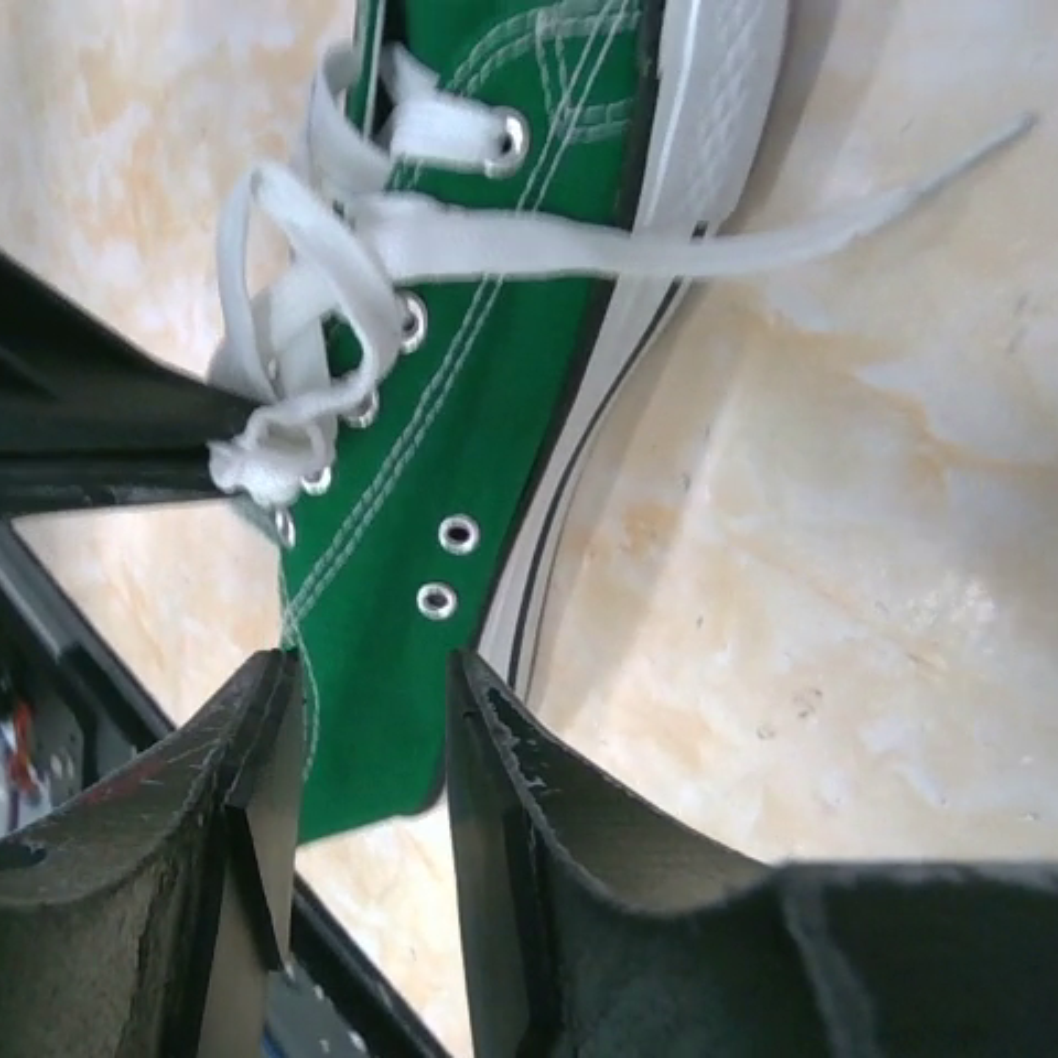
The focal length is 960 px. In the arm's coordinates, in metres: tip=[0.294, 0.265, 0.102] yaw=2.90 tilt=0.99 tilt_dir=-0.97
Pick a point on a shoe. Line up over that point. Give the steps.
Shoe: at (505, 192)
Going straight down, the gripper lands at: (678, 557)
Error right in the picture ≈ -0.009 m
Error up in the picture ≈ 0.072 m
Picture right, in the arm's axes = (cos(yaw), sin(yaw)) = (cos(2.90), sin(2.90)) = (-0.971, 0.239)
Picture up, in the arm's axes = (-sin(yaw), cos(yaw)) = (-0.239, -0.971)
Move = error right * picture right + error up * picture up = -0.009 * (-0.971, 0.239) + 0.072 * (-0.239, -0.971) = (-0.008, -0.072) m
Goal = tip + move = (0.294, 0.265) + (-0.008, -0.072) = (0.286, 0.193) m
Distance to move = sqrt((-0.008)^2 + (-0.072)^2) = 0.072 m
Already lined up (within 0.02 m)? 0.072 >= 0.02, so no
